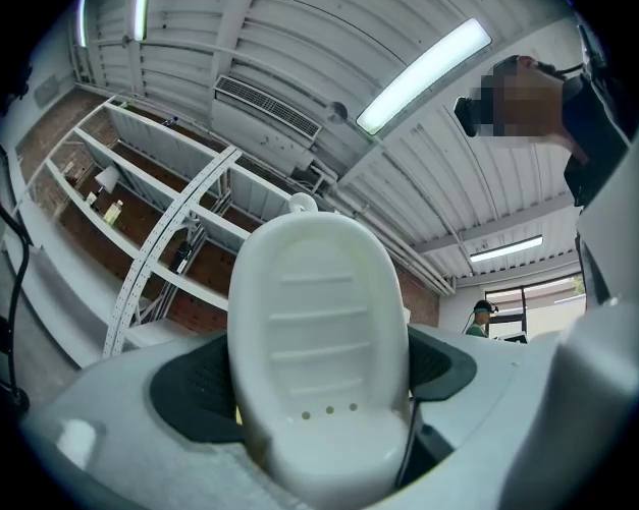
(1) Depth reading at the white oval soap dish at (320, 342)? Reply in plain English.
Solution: The range from the camera to the white oval soap dish at (320, 342) is 0.08 m.
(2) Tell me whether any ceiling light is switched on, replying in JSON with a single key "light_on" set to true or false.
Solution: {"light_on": true}
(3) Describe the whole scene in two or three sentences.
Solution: A wide-angle view looks across a pale surface at a white, ridged dish-like object with a row of small holes, standing upright between dark gripper parts. Behind it are a metal shelving unit, brick walls and a white ribbed ceiling with long lights and a vent. A person with a pixelated face leans in at the upper right, and another person wearing a dark cap is in the background near a window.
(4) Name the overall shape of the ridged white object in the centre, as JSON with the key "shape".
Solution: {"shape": "oval"}
